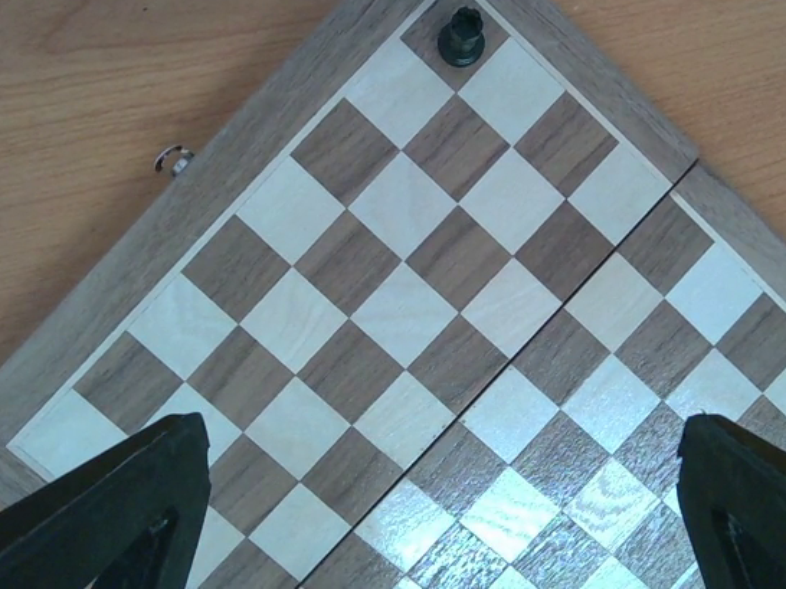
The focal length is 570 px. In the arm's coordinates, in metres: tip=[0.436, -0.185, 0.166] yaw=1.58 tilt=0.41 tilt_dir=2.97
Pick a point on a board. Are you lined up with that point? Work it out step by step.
Board: pixel (444, 297)
Going straight down, the gripper lands at: (420, 323)
Error right in the picture ≈ 0.009 m
Error up in the picture ≈ 0.011 m
Picture right, in the arm's axes = (cos(yaw), sin(yaw)) = (cos(1.58), sin(1.58)) = (-0.009, 1.000)
Picture up, in the arm's axes = (-sin(yaw), cos(yaw)) = (-1.000, -0.009)
Move = error right · picture right + error up · picture up = 0.009 · (-0.009, 1.000) + 0.011 · (-1.000, -0.009) = (-0.011, 0.009) m
Target = tip + move = (0.436, -0.185) + (-0.011, 0.009) = (0.425, -0.176) m
Length of the move = √((-0.011)² + 0.009²) = 0.014 m
Lined up (within 0.02 m)? 0.014 < 0.02, so yes
